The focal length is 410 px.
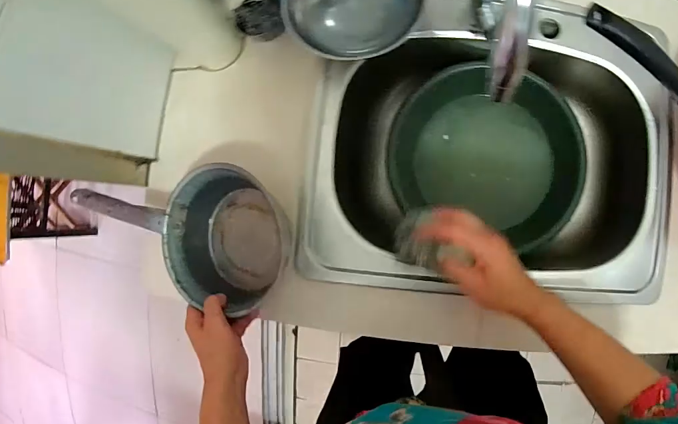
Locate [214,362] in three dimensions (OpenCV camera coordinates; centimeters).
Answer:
(-13.9, 15.8, 40.8)

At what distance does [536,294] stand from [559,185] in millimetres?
242

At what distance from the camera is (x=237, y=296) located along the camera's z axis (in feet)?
1.58

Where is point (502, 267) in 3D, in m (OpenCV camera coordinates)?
(0.157, 0.054, 0.372)

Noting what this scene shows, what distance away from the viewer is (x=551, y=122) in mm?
523

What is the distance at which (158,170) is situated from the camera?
568 millimetres

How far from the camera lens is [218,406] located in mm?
388

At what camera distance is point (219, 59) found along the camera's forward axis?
0.54 metres

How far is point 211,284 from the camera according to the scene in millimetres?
505

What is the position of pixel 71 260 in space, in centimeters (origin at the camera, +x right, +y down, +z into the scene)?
(-109.3, 18.0, 138.4)

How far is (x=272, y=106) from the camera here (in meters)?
0.53

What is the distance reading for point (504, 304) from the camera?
1.215 ft

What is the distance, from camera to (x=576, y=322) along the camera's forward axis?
0.33 metres

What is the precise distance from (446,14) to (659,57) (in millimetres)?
252
